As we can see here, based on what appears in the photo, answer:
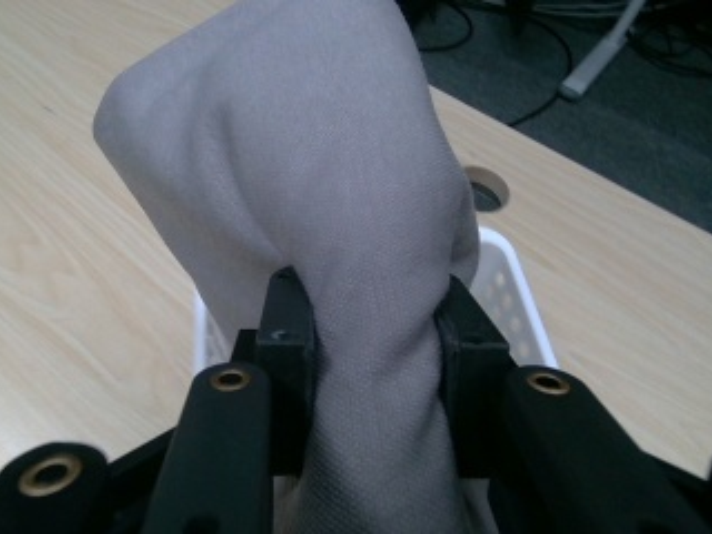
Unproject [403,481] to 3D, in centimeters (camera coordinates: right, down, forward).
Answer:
(0.7, 3.3, 7.5)

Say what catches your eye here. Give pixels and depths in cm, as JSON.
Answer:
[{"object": "white basket", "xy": [508, 292], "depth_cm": 27.6}, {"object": "grey cloth", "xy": [332, 201], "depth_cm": 8.5}]

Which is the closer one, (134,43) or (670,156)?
(134,43)

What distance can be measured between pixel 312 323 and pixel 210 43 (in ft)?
0.263

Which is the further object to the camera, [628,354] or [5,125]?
[5,125]

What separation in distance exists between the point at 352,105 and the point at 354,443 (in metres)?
0.059

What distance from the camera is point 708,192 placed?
137.0 centimetres

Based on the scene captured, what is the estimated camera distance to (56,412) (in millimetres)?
265

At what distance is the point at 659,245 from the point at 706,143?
4.495 ft

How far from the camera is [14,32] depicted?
436mm

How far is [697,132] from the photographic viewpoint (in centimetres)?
150.4

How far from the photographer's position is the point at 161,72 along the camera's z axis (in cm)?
11.5

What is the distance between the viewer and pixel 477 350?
0.078m

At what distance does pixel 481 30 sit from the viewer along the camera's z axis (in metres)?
1.671

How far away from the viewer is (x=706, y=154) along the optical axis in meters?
1.451

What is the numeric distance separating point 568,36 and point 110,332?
185.1cm

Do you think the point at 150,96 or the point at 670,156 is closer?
the point at 150,96

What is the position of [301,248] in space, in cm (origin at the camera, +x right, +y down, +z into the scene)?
(-1.0, -0.3, 8.8)
